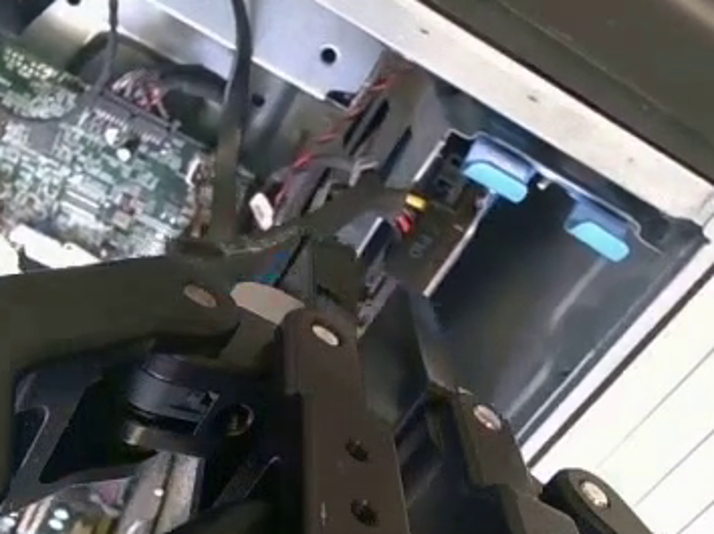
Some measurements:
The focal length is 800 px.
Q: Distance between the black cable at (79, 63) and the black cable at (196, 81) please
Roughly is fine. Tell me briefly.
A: Around 5cm, point to point.
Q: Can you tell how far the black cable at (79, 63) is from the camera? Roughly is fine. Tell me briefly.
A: I'd say 32cm.
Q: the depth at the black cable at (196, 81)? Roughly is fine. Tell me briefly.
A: Somewhere near 31cm.
